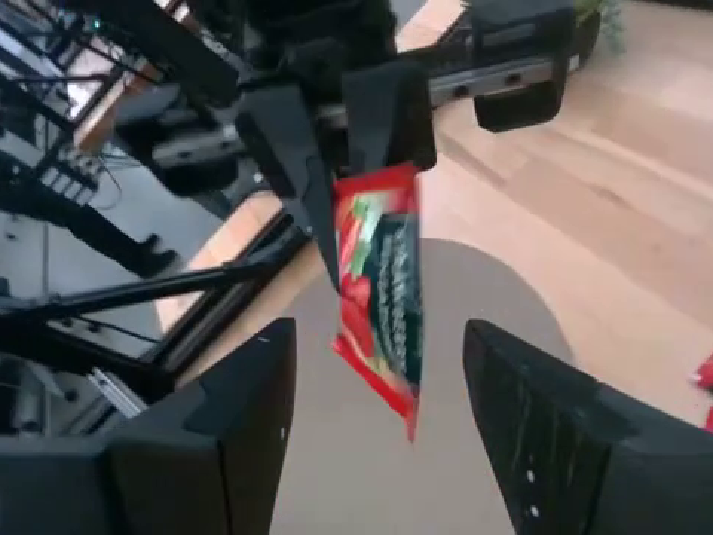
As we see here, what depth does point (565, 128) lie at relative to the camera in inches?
19.50

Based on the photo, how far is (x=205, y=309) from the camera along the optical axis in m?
0.689

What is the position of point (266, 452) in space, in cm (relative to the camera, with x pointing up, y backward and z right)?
(-3.0, -7.9, -1.5)

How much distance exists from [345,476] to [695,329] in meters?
0.313

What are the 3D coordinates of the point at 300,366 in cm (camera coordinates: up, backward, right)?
(-11.3, -55.7, -6.4)

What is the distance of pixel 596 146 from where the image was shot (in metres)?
0.466

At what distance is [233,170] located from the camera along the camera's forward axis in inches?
9.27

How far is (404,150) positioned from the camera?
0.657 ft

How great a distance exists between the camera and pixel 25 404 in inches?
109.61

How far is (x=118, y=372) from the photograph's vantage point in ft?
2.046

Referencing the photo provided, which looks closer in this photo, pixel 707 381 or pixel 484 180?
pixel 707 381

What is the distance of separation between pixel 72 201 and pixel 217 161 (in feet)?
6.441

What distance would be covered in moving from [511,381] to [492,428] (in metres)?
0.014

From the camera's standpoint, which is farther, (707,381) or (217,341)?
(217,341)

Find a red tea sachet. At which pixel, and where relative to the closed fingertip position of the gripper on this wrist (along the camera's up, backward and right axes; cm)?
[381, 297], offset (1.1, -2.2, -0.1)

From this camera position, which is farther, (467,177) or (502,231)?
(467,177)

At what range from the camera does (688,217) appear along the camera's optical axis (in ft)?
1.271

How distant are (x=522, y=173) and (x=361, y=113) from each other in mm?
364
